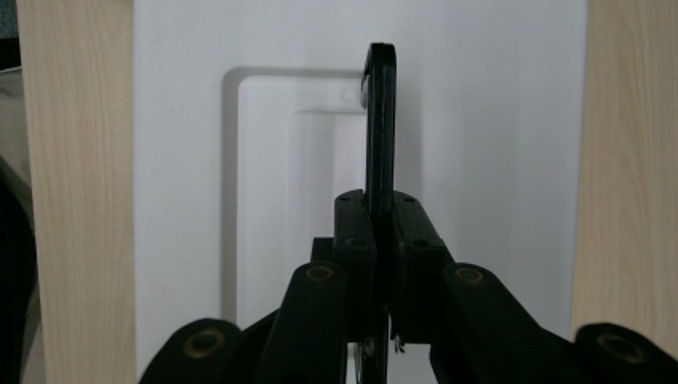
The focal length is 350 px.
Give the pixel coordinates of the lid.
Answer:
(480, 120)

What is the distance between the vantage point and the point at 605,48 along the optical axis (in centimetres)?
29.6

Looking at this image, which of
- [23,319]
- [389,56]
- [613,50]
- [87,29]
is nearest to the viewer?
[389,56]

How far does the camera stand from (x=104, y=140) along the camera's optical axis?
0.269 meters

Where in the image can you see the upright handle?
(381, 127)

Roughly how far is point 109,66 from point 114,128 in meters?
0.048

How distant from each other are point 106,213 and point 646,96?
0.462 m

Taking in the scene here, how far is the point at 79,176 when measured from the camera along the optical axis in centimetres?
26.9

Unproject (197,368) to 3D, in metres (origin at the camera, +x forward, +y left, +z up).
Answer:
(0.057, 0.023, -0.029)

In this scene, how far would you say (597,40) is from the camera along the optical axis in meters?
0.295

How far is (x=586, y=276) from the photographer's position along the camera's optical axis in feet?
0.998

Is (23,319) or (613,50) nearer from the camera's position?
(613,50)

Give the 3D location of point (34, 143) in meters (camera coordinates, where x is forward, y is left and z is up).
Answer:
(0.265, 0.234, 0.037)

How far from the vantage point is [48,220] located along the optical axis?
268mm

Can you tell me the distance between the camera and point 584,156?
29.8 centimetres

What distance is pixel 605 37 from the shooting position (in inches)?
11.62

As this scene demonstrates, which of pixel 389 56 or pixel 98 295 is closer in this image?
pixel 389 56

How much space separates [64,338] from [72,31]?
239 millimetres

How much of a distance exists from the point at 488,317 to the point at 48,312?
33.5cm
